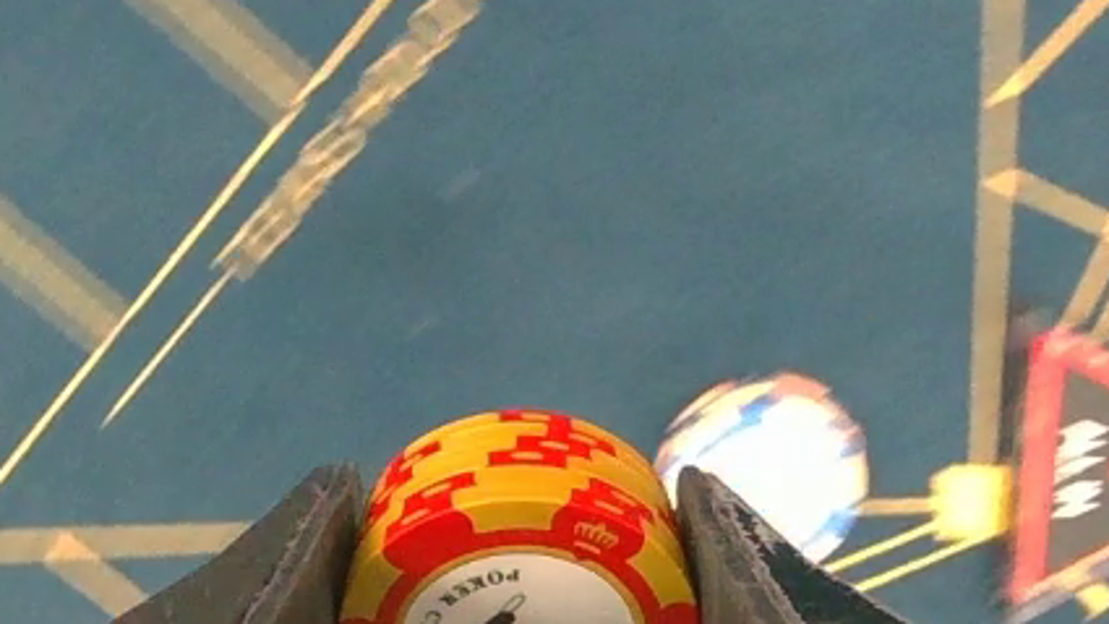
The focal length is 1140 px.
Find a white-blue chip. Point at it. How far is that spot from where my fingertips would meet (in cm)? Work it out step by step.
Where the fingertips would meet: pixel (518, 559), depth ≈ 14.8 cm
White-blue chip: pixel (768, 434), depth ≈ 23.1 cm
Ahead = object depth − fingertip depth = 23.1 − 14.8 = 8.3 cm
Right of the fingertips ≈ 5.0 cm
Down from the fingertips ≈ -1.1 cm
Total distance = √(ahead² + right² + down²) = √(8.3² + 5.0² + (-1.1)²) = 9.8 cm
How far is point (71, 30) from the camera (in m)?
0.222
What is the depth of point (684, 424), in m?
0.235
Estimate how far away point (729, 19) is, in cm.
21.8
